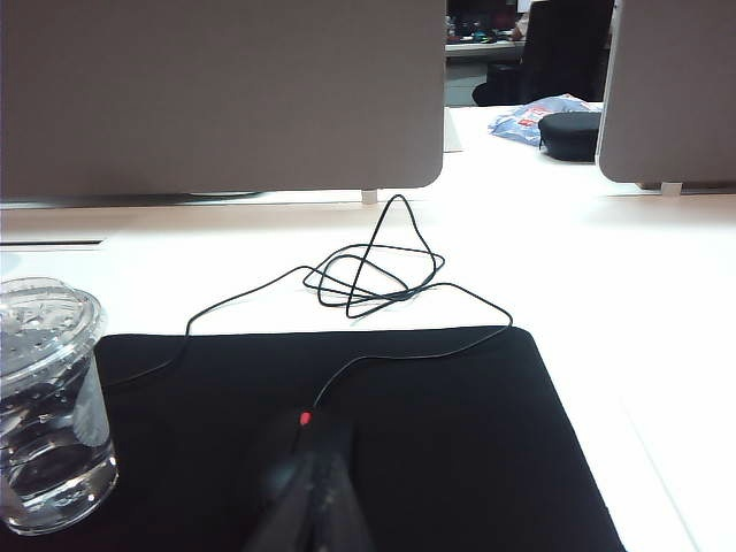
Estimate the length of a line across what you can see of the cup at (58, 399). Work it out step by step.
Actual size ≈ 13.0 cm
Opposite edges: (58, 281), (58, 529)
Apparent size = 529 - 281 = 248 px
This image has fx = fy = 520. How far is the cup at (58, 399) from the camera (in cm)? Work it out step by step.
Depth = focal length · actual size / apparent size = 520 · 13.0 / 248 = 27.3 cm
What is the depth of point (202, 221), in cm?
69.7
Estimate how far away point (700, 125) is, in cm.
64.9
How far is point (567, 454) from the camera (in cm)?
30.7
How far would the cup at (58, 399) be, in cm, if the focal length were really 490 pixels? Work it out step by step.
Depth = focal length · actual size / apparent size = 490 · 13.0 / 248 = 25.7 cm
